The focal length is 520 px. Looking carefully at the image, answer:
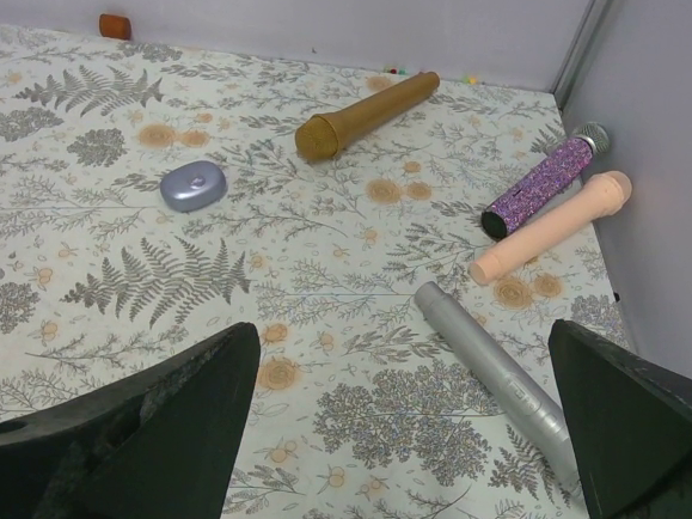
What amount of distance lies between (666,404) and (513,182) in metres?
0.56

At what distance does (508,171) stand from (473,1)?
0.23m

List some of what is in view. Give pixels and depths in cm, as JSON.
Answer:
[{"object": "silver microphone", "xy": [494, 367], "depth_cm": 42.1}]

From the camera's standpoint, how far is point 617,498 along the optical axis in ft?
0.32

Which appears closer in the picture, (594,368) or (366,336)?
(594,368)

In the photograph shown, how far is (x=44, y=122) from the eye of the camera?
609mm

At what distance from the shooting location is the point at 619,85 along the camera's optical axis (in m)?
0.59

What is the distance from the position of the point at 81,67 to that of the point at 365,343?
0.51 meters

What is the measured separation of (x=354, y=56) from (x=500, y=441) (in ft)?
1.82

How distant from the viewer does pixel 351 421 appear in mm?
418

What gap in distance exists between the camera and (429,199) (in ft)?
1.89

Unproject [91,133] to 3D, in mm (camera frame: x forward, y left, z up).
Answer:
(603, 277, 138)

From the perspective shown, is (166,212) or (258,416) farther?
(166,212)

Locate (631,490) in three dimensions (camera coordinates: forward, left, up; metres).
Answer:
(0.089, -0.053, -0.043)

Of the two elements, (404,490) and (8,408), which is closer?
(404,490)

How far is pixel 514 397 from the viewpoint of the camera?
16.02 inches

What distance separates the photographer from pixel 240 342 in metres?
0.14

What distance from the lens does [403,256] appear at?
52.5 centimetres
